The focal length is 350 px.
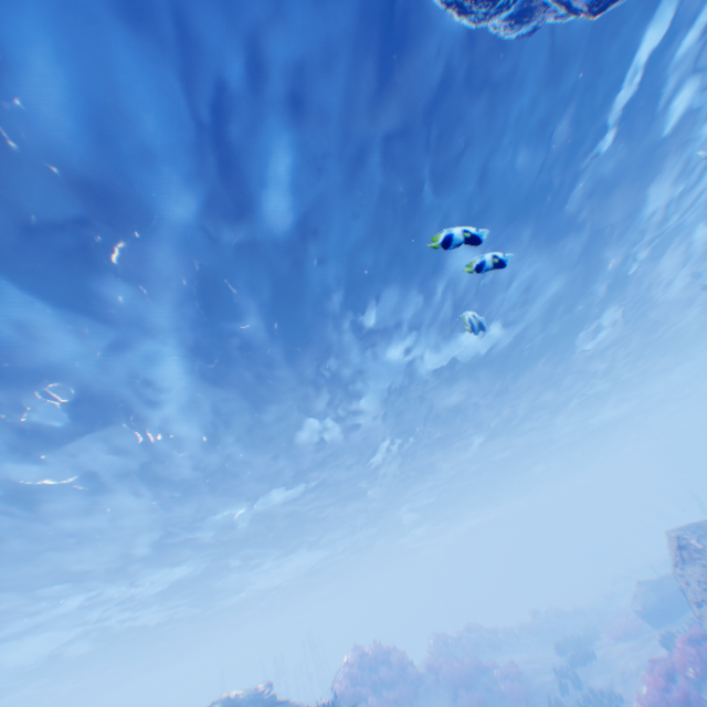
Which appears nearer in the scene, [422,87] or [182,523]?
[422,87]

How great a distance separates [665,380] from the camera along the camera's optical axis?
1394 inches

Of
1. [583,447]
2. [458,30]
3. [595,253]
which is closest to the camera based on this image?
[458,30]

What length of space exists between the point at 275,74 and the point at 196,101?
160 cm

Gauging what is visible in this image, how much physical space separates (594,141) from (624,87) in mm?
1343

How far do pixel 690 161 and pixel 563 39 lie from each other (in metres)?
8.83

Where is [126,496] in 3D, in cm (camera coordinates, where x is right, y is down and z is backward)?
(-999, 629, -1555)

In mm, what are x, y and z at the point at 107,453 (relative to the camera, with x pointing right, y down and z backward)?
(-9061, 3685, -13031)

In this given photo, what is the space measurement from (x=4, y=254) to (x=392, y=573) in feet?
255

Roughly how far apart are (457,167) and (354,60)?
392 centimetres

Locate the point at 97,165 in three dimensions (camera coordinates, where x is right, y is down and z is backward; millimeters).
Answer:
(-4943, -3640, -6832)

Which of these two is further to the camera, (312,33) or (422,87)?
(422,87)

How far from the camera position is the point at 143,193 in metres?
7.45

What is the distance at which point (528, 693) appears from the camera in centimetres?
1567

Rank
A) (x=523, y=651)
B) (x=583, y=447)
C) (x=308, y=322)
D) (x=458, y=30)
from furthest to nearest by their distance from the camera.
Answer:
(x=583, y=447)
(x=523, y=651)
(x=308, y=322)
(x=458, y=30)

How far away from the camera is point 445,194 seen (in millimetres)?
10180

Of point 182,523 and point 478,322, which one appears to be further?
point 182,523

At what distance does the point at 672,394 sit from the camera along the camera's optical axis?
4156 centimetres

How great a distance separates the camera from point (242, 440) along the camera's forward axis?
1563 centimetres

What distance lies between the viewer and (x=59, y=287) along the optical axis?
8.21 m

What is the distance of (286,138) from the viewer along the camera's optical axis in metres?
7.67

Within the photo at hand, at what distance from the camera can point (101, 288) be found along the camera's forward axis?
858cm

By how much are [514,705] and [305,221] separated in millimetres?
21467
